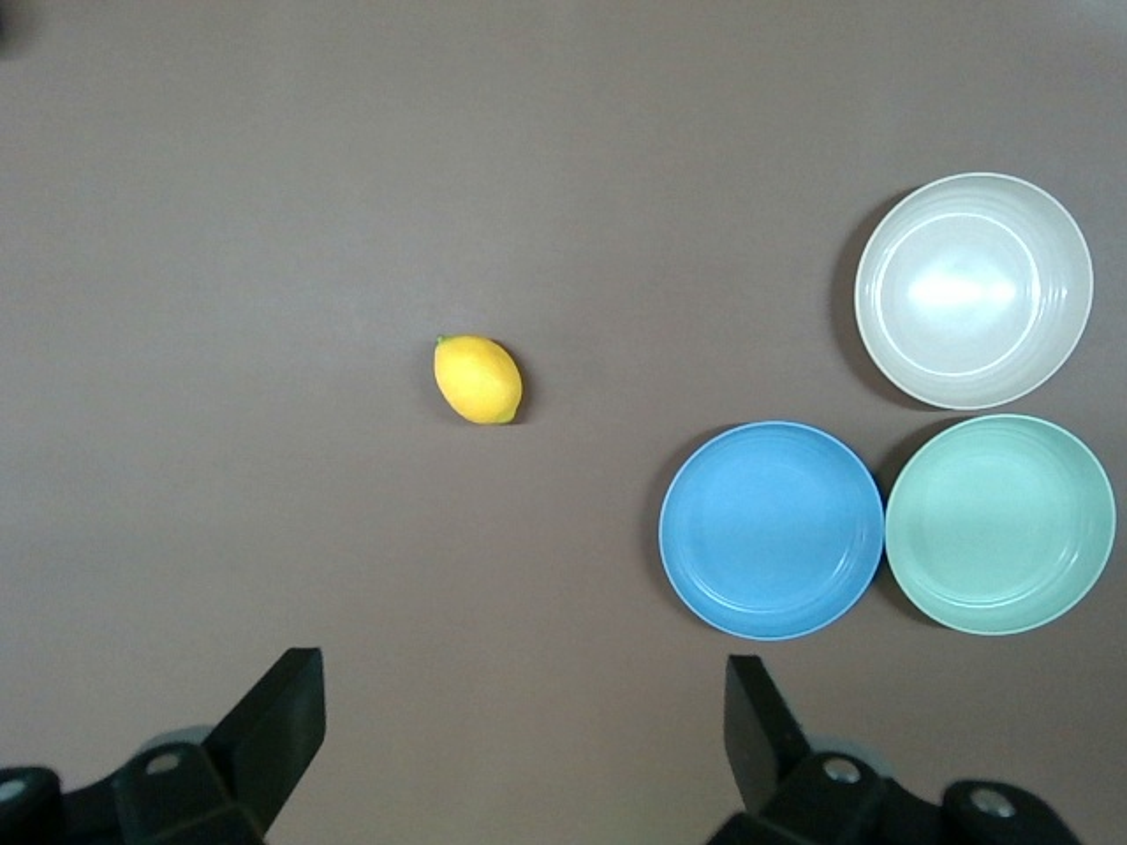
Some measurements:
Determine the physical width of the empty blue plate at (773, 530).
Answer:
198 millimetres
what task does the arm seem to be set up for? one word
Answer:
Sorting
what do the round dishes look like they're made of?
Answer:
They look like smooth, glossy plastic or ceramic.
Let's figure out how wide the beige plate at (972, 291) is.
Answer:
196 millimetres
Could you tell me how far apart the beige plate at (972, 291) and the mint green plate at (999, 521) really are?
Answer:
207 millimetres
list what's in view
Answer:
lemon, three plates, black gripper fingers
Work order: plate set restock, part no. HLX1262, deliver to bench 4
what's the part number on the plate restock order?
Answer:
The part number is HLX1262.
